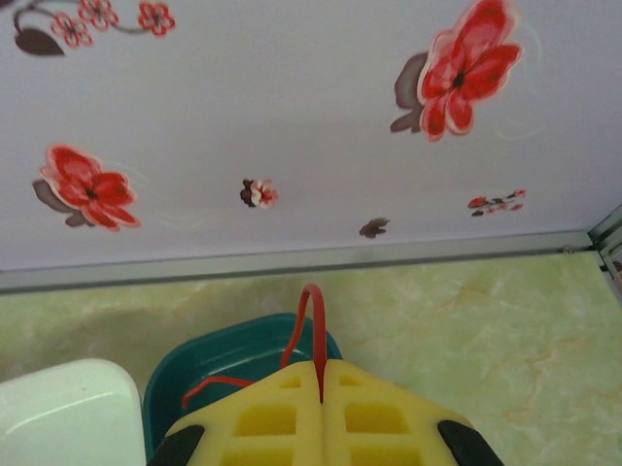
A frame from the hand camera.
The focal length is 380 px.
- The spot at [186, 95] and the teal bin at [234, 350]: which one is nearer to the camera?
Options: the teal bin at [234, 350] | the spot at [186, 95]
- the spot at [186, 95]
